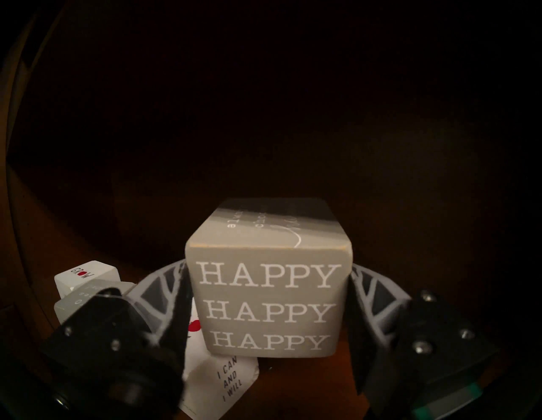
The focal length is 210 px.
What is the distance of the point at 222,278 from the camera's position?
0.299ft

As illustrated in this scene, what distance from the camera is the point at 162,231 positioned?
0.466 metres

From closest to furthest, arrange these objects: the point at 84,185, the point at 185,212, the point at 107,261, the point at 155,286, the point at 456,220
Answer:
1. the point at 155,286
2. the point at 456,220
3. the point at 185,212
4. the point at 84,185
5. the point at 107,261

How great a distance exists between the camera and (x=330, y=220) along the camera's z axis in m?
0.113

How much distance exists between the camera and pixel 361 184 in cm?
27.0

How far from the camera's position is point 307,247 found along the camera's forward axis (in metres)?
0.086

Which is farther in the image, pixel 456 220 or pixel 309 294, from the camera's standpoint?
pixel 456 220

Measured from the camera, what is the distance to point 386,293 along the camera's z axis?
73mm

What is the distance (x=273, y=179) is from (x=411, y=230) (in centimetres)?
20.7

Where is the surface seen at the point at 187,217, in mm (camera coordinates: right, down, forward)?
(-168, 24, 422)

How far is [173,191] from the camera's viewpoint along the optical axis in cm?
42.6

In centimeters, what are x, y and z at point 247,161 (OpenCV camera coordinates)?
(-3.4, -7.4, 33.7)

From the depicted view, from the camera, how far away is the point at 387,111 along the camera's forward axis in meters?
0.237

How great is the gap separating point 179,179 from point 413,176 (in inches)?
15.80

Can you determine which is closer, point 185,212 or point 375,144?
point 375,144

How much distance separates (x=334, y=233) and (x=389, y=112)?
224 millimetres

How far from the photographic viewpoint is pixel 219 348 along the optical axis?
106 mm

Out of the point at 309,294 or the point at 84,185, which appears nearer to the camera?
the point at 309,294

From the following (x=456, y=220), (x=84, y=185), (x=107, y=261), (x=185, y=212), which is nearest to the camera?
(x=456, y=220)

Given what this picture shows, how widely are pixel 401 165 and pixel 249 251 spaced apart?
0.247m

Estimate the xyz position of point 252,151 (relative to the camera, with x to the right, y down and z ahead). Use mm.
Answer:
(-25, -89, 330)

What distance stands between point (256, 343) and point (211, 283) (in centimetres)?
4.3

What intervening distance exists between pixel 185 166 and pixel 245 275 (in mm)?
360
